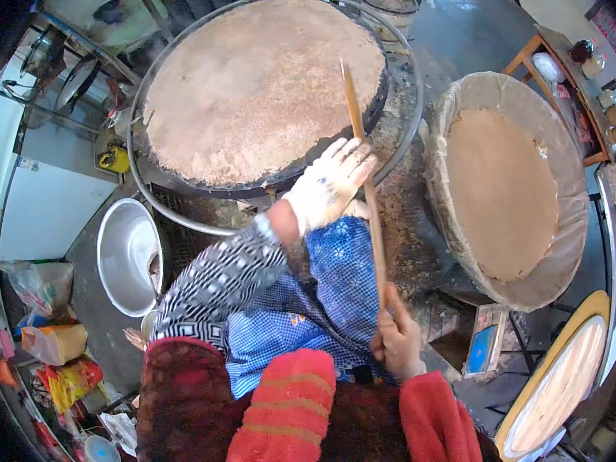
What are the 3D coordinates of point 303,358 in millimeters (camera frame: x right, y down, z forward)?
(-6, 125, 207)

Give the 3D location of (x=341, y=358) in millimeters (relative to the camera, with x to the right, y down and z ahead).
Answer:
(58, 228, 376)

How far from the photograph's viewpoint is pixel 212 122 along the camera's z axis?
44.6 centimetres

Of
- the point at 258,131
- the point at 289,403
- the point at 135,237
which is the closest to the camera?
the point at 289,403

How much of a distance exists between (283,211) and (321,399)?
0.244 metres

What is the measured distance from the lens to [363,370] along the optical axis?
1.115 ft

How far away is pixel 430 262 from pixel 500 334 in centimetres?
44.3

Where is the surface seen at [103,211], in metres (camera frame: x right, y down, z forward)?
(-1.340, -0.119, 1.103)

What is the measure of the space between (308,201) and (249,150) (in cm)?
18.8

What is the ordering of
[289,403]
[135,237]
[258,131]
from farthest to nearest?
1. [135,237]
2. [258,131]
3. [289,403]

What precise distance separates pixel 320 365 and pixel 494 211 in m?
0.748

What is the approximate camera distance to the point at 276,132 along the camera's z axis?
16.87 inches

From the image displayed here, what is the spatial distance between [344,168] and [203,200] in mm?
854

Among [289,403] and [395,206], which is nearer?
[289,403]

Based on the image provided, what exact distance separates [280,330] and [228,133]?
422 millimetres

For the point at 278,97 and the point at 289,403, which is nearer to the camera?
the point at 289,403

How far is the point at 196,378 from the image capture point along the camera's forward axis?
18.4cm

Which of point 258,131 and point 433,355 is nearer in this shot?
point 258,131

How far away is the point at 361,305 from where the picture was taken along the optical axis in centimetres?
42.0

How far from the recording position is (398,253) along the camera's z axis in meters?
0.911

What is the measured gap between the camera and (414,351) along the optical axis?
29.6cm

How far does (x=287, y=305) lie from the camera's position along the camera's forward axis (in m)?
0.509

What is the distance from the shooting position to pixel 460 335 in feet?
2.809
